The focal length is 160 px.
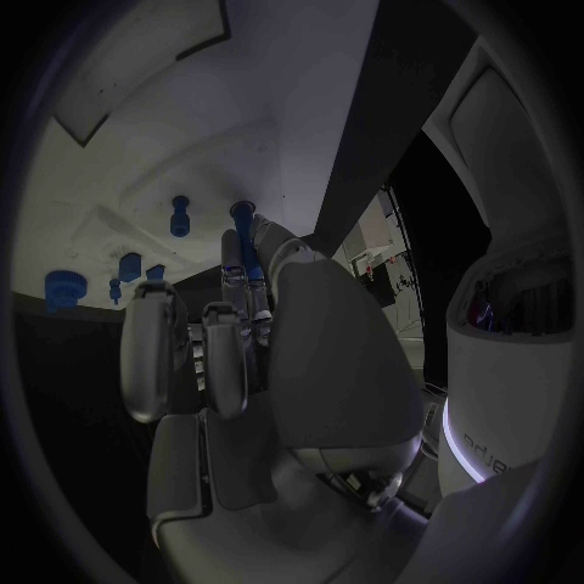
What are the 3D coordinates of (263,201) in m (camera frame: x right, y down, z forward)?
(-0.020, -0.061, 0.129)

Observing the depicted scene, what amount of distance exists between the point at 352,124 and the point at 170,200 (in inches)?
5.25

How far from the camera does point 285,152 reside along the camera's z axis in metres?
0.097

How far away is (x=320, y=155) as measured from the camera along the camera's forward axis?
109mm

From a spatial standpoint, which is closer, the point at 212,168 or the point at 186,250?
the point at 212,168

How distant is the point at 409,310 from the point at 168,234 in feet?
14.427

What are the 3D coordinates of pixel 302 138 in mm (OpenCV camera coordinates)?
(10, -82, 91)

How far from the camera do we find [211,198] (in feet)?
0.343

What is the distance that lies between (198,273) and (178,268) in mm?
54

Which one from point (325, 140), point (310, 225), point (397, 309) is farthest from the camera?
point (397, 309)

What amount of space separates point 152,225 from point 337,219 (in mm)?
228

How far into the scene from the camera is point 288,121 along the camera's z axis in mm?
76

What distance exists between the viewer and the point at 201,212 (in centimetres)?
11.3

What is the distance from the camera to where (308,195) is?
15.2 centimetres

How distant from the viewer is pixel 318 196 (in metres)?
0.160

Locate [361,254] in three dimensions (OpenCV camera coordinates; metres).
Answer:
(0.748, -0.294, 1.538)

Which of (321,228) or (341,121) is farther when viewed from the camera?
(321,228)

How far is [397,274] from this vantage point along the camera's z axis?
10.578 ft

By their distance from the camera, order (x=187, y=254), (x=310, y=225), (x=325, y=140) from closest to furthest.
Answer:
(x=325, y=140), (x=187, y=254), (x=310, y=225)

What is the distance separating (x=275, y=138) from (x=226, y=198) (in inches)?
2.04

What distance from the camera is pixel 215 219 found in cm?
12.9

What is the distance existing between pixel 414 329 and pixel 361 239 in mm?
3213
